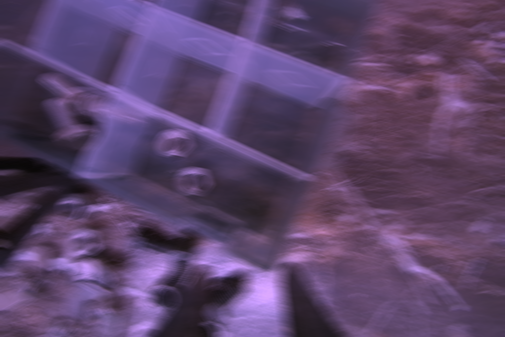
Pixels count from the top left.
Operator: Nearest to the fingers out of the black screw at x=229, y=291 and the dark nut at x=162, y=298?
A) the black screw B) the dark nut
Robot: A) the black screw
